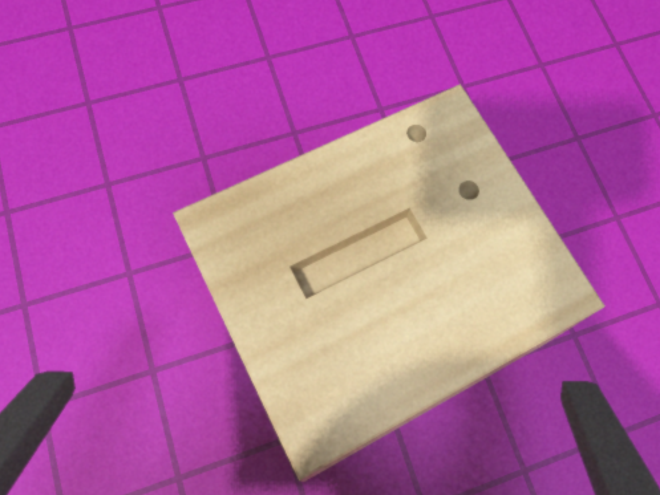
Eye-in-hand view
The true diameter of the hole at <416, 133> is 0.2 in.
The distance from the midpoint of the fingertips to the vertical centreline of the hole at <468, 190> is 2.4 in.
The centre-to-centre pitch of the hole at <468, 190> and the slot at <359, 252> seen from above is 1.2 in.
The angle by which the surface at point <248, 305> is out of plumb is 90°.
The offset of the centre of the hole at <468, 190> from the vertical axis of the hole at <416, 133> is 0.8 in.
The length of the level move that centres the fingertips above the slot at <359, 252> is 1.4 in.
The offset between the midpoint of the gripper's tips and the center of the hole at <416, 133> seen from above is 2.7 in.
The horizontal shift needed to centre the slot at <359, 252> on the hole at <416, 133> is 1.4 in.
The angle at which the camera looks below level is 72°.
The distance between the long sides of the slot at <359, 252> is 0.3 in.
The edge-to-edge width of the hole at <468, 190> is 0.2 in.
